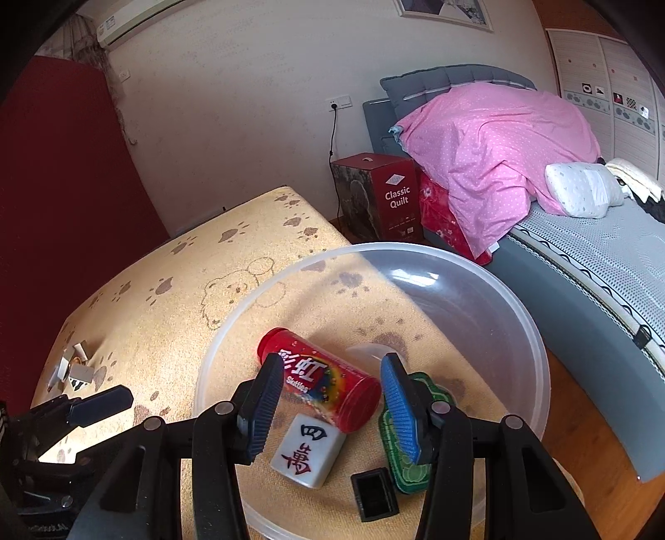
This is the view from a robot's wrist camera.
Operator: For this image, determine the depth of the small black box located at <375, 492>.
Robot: Close to 3.7 inches.
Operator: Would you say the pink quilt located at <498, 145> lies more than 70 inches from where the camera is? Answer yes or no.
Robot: No.
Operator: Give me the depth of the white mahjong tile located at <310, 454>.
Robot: The white mahjong tile located at <310, 454> sits about 4.6 inches away.
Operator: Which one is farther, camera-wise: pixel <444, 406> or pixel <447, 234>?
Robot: It's pixel <447, 234>.
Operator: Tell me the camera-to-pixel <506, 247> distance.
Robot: I'd say 32.9 inches.
